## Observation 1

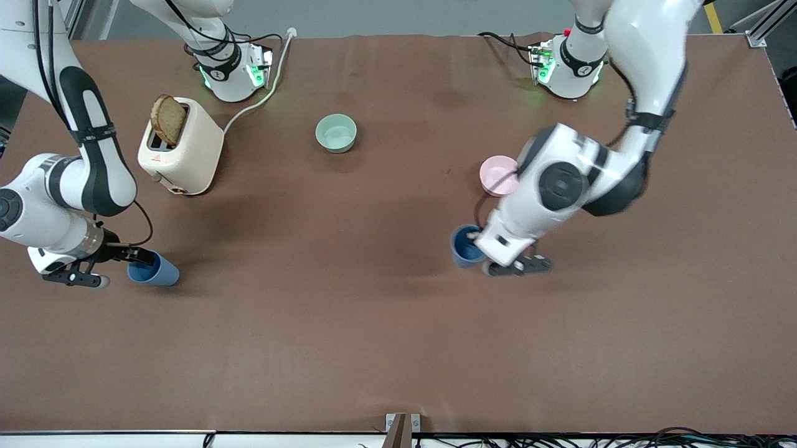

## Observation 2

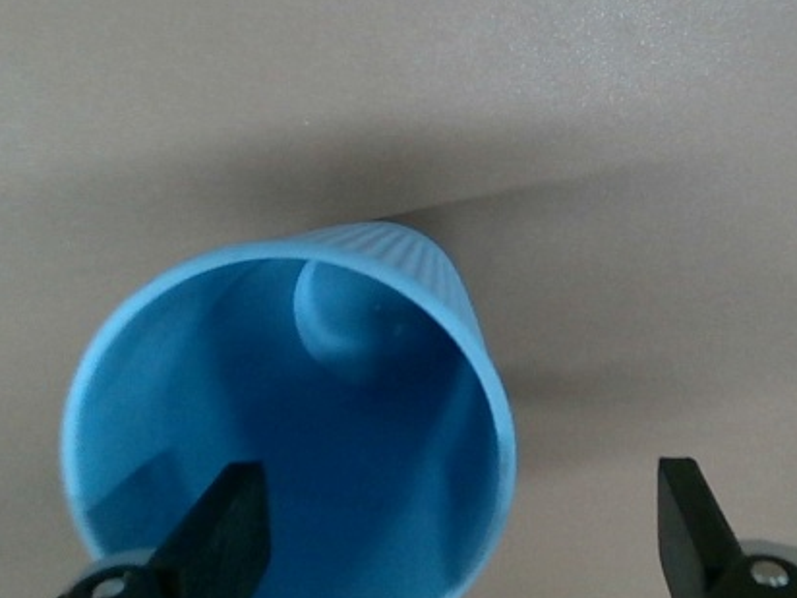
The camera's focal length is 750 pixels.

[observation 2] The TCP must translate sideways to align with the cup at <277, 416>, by two inches left.
